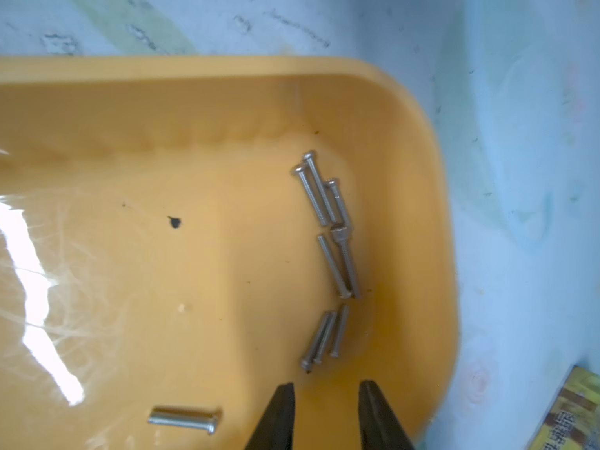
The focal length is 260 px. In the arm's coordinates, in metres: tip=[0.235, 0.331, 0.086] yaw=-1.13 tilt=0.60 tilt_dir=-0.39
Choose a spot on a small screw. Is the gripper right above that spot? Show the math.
Small screw: at (299, 170)
Going straight down, the gripper lands at: (268, 324)
Error right in the image ≈ 0.017 m
Error up in the image ≈ 0.085 m
Image right, in the arm's axes = (cos(yaw), sin(yaw)) = (cos(-1.13), sin(-1.13)) = (0.427, -0.904)
Image up, in the arm's axes = (-sin(yaw), cos(yaw)) = (0.904, 0.427)
Move = error right × image right + error up × image up = 0.017 × (0.427, -0.904) + 0.085 × (0.904, 0.427) = (0.084, 0.021) m
Target = tip + move = (0.235, 0.331) + (0.084, 0.021) = (0.319, 0.352) m
Distance to move = √(0.084² + 0.021²) = 0.087 m
Lined up (within 0.02 m)? 0.087 ≥ 0.02, so no
